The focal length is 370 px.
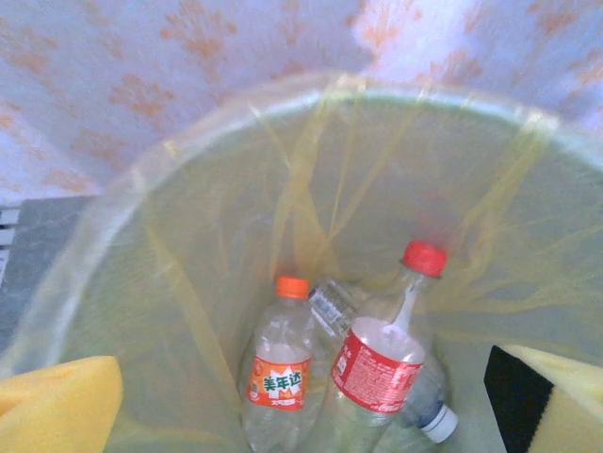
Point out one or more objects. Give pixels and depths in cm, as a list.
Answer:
- loose liner (189,245): 20.0 cm
- orange-labelled bottle (280,378): 31.6 cm
- red-labelled bottle (382,362): 26.7 cm

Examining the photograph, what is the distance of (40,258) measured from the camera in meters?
0.451

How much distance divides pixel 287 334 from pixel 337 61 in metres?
0.242

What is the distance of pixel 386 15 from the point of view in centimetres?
28.1

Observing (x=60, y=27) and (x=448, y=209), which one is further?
(x=60, y=27)

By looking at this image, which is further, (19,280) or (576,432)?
(19,280)

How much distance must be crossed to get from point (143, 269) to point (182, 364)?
0.247ft

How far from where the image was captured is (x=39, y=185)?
1.502ft

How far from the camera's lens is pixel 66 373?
8.1 cm

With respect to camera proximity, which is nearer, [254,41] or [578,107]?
[254,41]

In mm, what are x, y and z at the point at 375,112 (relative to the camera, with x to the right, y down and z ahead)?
(40, -58, 186)

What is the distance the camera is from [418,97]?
0.585 feet

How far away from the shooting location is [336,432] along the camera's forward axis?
0.297 meters

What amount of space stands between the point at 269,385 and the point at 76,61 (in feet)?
1.028

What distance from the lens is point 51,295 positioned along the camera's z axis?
137 millimetres

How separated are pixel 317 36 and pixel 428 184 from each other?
15.6 cm

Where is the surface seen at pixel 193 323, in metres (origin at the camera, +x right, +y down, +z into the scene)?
(-0.064, 0.059, 0.228)

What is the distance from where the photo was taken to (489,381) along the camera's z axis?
0.298ft
